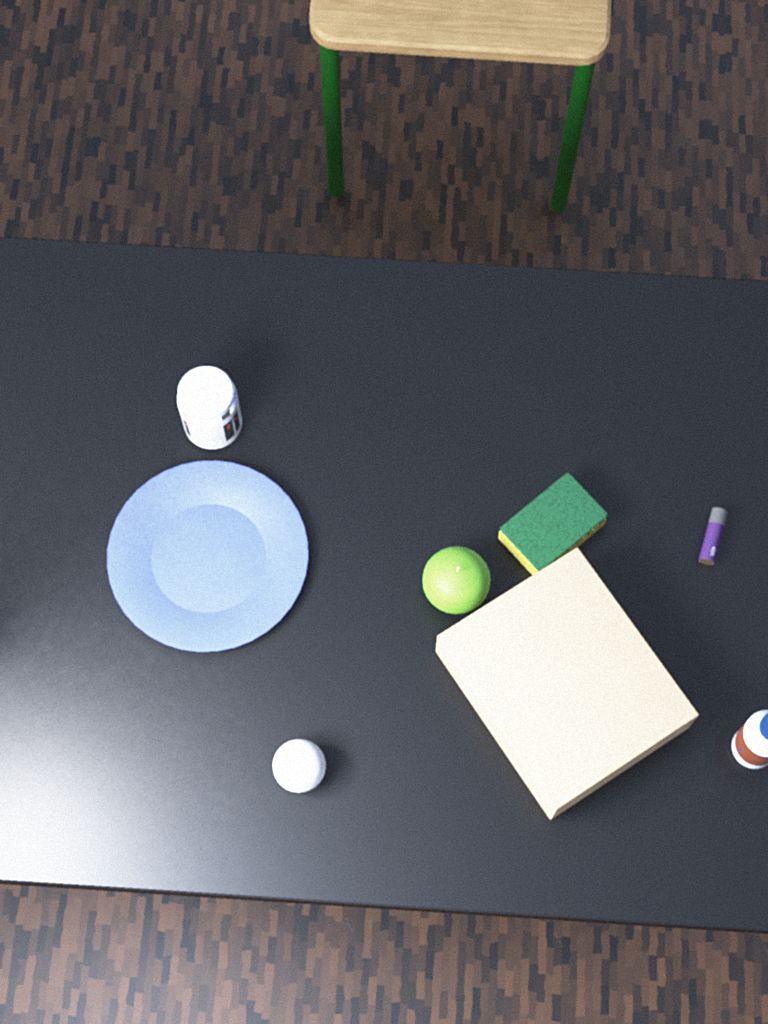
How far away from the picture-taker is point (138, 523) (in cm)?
195.1

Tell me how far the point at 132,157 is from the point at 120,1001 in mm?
1401

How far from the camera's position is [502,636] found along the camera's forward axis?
184.9cm

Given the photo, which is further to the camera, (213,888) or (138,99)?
(138,99)

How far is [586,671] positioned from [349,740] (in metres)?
0.27

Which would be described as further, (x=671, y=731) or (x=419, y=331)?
(x=419, y=331)

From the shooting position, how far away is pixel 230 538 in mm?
1953

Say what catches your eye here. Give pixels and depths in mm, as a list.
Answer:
- sponge [552,524]: 1929 mm
- box [564,682]: 1832 mm

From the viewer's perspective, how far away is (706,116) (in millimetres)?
2963

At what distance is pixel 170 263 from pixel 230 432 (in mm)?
253

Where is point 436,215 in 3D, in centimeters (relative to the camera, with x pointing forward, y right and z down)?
(289.7, 8.9, -50.4)

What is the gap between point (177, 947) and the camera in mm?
2490

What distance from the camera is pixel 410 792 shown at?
185.9cm

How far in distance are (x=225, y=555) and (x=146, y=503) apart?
110 millimetres

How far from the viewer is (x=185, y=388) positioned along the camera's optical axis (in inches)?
75.34

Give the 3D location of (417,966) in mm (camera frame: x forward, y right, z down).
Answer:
(2482, 49, 662)

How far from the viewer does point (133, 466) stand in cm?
198.7

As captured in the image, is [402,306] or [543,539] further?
[402,306]
